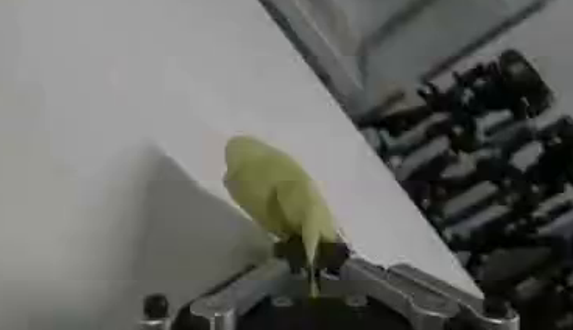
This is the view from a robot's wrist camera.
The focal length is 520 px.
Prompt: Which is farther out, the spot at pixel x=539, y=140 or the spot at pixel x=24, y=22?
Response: The spot at pixel x=539, y=140

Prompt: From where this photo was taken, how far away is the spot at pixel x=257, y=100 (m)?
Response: Approximately 0.43 metres

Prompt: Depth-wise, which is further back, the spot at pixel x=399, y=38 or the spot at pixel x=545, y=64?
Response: The spot at pixel x=545, y=64

